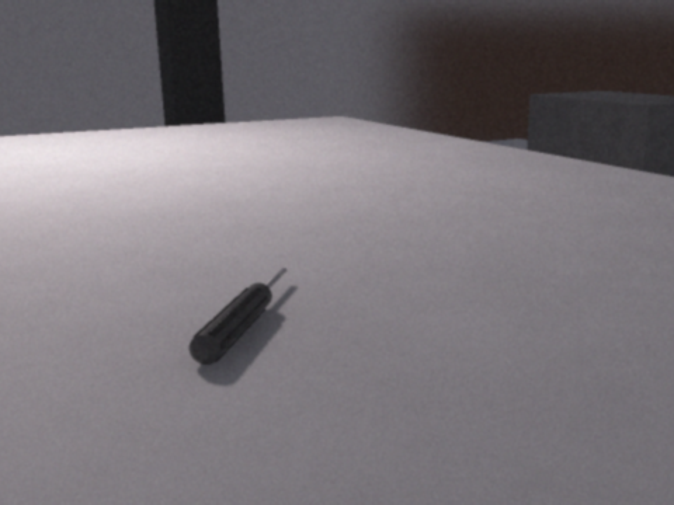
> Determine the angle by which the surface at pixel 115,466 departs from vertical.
90°
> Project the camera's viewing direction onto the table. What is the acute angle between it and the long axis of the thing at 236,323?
14°
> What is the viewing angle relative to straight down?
73°
